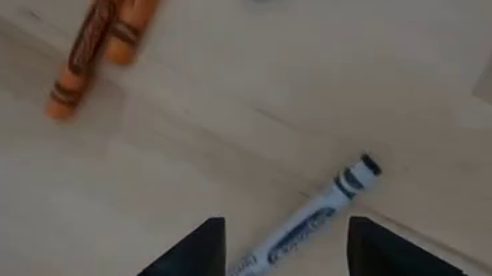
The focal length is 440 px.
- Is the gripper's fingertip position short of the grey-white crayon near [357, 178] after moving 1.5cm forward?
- yes
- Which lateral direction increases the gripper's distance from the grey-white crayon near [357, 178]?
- left
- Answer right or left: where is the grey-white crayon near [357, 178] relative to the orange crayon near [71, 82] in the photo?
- right
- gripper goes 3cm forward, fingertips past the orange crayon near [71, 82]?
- no
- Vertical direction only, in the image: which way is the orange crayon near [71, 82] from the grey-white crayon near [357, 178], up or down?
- up
